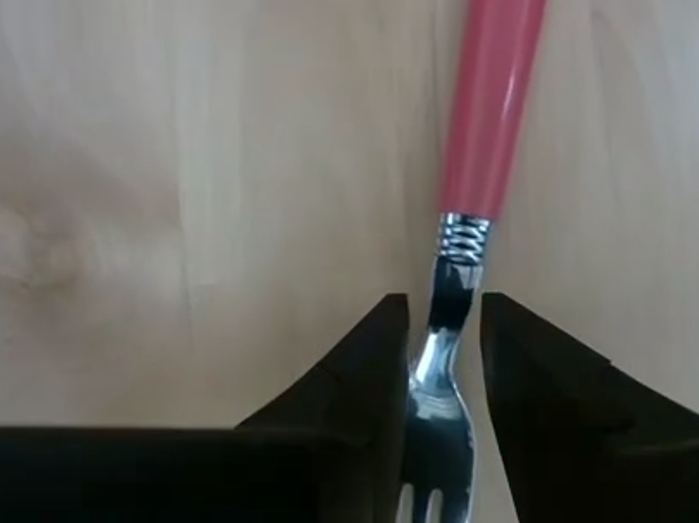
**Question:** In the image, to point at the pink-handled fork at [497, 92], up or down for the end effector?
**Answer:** Up, toward the pink-handled fork at [497, 92].

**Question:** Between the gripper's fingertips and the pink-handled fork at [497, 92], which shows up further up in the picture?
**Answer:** The pink-handled fork at [497, 92] is further up in the picture.

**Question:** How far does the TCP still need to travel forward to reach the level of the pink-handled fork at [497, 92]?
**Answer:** 1.9 centimeters from the fingertips.

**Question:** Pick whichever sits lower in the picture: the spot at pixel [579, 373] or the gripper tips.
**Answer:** In the picture, the spot at pixel [579, 373] appears lower than the gripper tips.

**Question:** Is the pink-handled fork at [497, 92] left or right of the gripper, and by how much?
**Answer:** It comes to 1.2 centimeters right.

